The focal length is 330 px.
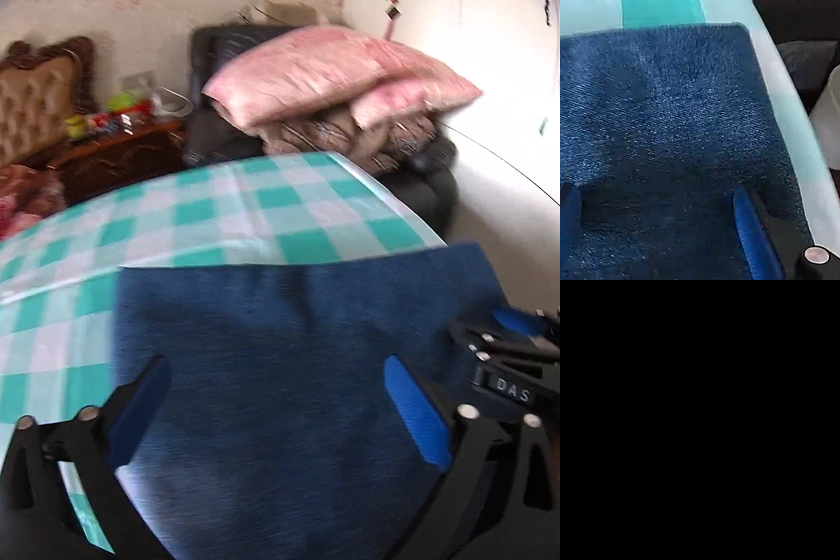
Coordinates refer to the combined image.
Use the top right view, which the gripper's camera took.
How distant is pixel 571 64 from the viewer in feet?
0.399

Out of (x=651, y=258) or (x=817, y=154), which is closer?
(x=651, y=258)

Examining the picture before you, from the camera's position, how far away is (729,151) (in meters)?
0.118

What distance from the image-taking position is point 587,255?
0.104 metres

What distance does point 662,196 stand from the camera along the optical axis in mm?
113

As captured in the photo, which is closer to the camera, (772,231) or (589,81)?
(772,231)

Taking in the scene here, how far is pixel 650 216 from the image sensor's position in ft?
0.364

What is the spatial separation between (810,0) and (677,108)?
61.1 centimetres

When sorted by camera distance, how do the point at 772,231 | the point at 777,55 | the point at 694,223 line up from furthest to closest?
the point at 777,55 → the point at 694,223 → the point at 772,231

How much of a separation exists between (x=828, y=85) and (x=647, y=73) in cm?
73.9

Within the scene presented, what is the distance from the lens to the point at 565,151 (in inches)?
4.47

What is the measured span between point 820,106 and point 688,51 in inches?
29.96

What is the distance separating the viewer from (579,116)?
11.7cm

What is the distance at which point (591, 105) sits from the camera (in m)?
0.118

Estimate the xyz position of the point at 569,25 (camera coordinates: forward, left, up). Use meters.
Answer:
(0.206, 0.089, 0.078)

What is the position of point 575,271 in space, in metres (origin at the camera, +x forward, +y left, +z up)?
(0.102, 0.041, -0.046)

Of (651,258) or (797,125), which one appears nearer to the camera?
(651,258)

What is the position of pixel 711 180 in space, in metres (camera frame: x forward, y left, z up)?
(0.116, -0.004, -0.014)

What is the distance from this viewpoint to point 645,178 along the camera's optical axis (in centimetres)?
11.4

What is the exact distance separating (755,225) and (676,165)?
0.118 feet

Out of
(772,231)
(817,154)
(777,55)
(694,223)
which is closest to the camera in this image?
(772,231)

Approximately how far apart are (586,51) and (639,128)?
3.9 centimetres

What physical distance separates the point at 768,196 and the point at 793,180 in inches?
0.46
